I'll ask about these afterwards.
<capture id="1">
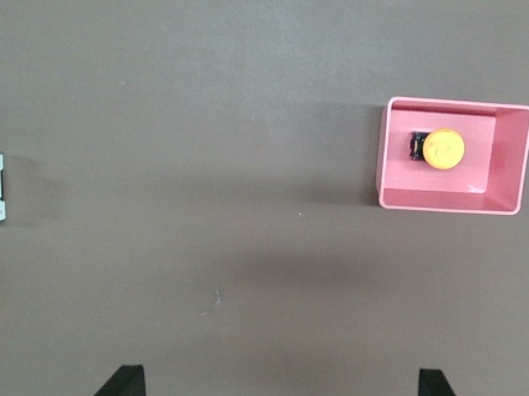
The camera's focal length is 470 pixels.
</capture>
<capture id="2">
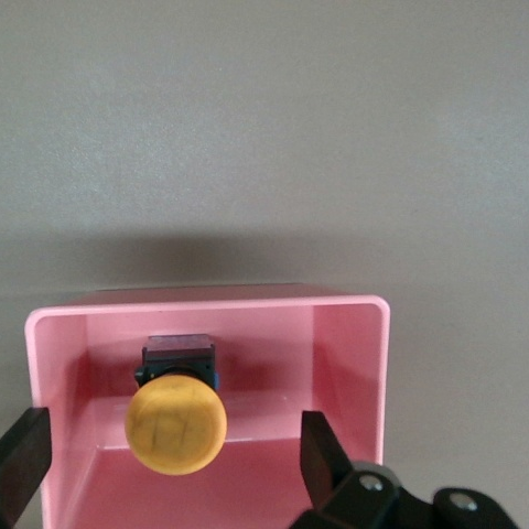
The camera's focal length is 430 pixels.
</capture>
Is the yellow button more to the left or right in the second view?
Left.
